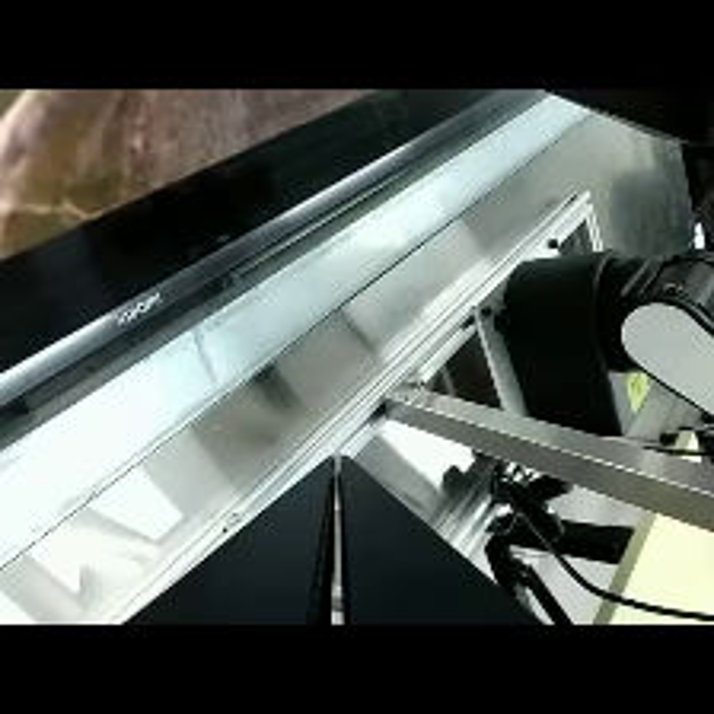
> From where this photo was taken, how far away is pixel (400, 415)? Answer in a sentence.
The distance from the camera to pixel (400, 415) is 46.9 centimetres.
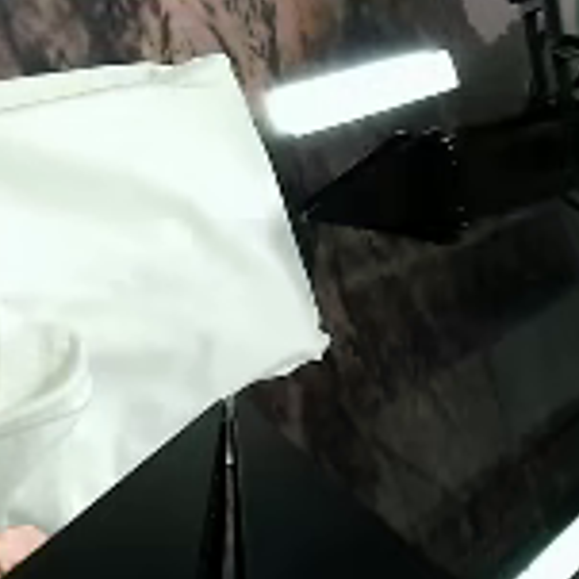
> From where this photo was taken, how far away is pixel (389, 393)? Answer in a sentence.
The distance from the camera to pixel (389, 393) is 66.6 centimetres.
